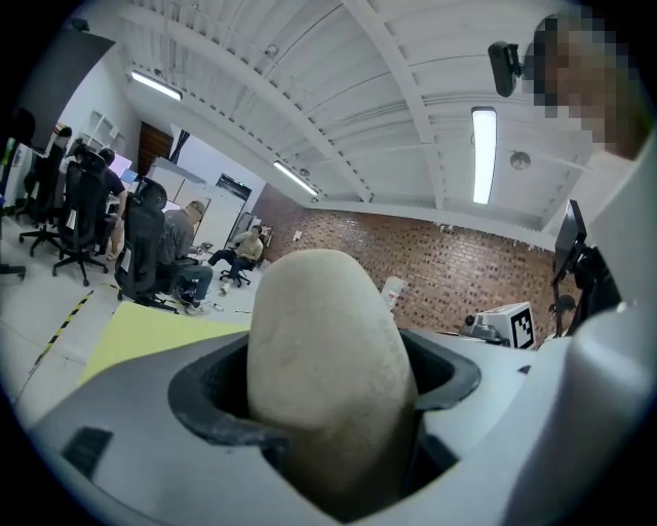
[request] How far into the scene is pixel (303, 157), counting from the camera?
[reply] 288.2 cm
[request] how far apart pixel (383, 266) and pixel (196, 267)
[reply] 260.3 cm
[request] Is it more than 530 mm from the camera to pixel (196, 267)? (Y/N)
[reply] Y
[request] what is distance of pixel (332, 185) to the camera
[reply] 362.1 cm
